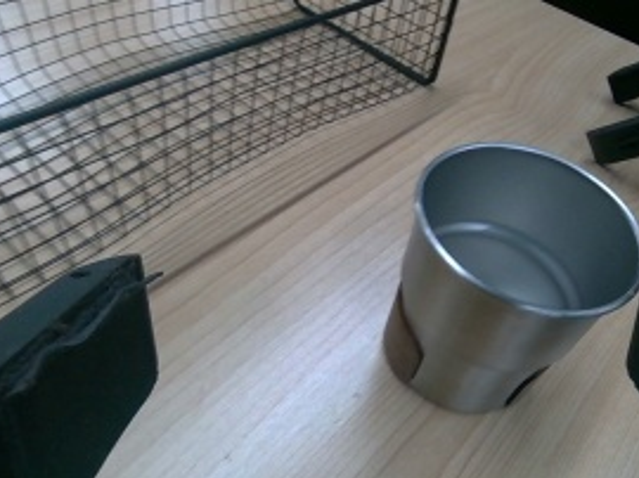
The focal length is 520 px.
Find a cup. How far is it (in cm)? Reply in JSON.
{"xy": [512, 275], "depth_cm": 21.8}
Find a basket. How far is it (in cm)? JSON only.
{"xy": [95, 143], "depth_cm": 28.4}
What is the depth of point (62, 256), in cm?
23.5
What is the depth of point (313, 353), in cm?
22.3
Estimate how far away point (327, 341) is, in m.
0.228
